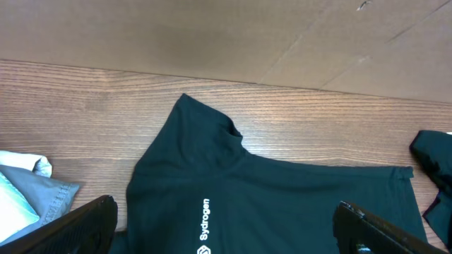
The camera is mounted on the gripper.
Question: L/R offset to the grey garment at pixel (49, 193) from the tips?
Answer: 9.3 in left

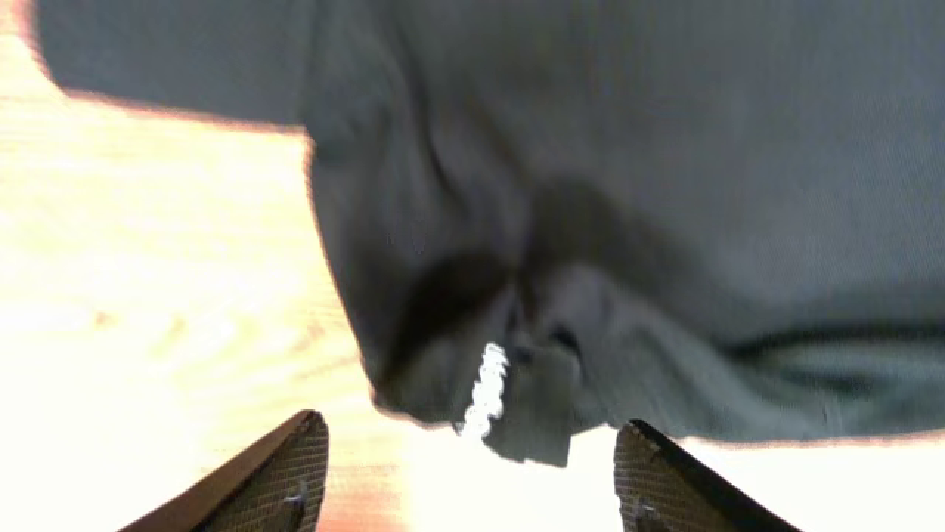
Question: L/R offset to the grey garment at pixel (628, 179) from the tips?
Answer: 2.0 in right

